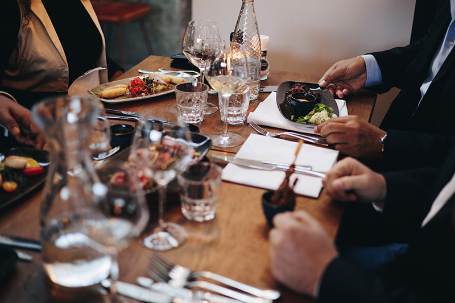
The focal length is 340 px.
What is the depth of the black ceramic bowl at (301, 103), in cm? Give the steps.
Opposite edges: (290, 102), (315, 102)
True span ~ 9.6 cm
Apparent span = 315 - 290 = 25 px
Distance = focal length * true span / apparent span = 340 * 9.6 / 25 = 130.6 cm
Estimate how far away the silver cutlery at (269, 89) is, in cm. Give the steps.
Opposite edges: (258, 89), (277, 88)
True span ~ 8.6 cm
Apparent span = sqrt((277 - 258)**2 + (89 - 88)**2) = 19 px
Distance = focal length * true span / apparent span = 340 * 8.6 / 19 = 153.9 cm
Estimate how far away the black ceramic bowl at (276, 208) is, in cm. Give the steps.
Opposite edges: (267, 224), (294, 202)
True span ~ 7.4 cm
Apparent span = sqrt((294 - 267)**2 + (224 - 202)**2) = 35 px
Distance = focal length * true span / apparent span = 340 * 7.4 / 35 = 71.9 cm
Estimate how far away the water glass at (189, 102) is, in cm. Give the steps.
Opposite edges: (191, 82), (191, 123)
True span ~ 15.0 cm
Apparent span = 123 - 82 = 41 px
Distance = focal length * true span / apparent span = 340 * 15.0 / 41 = 124.4 cm
